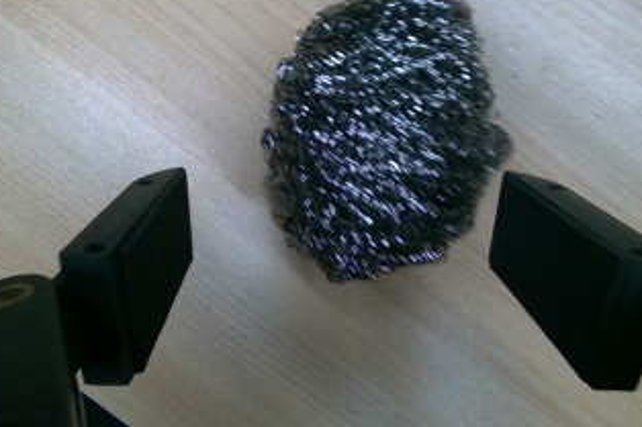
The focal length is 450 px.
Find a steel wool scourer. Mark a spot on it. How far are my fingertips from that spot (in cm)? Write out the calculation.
Where the fingertips would meet: at (339, 207), depth ≈ 11.2 cm
Steel wool scourer: at (383, 129), depth ≈ 8.8 cm
Forward = object depth - fingertip depth = 8.8 - 11.2 = -2.4 cm
Right of the fingertips ≈ 0.7 cm
Down from the fingertips ≈ -1.7 cm
Straight-line distance = √(forward² + right² + down²) = √((-2.4)² + 0.7² + (-1.7)²) = 3.0 cm
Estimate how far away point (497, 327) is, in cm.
13.6
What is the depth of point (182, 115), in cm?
13.8
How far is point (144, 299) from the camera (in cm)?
7.5
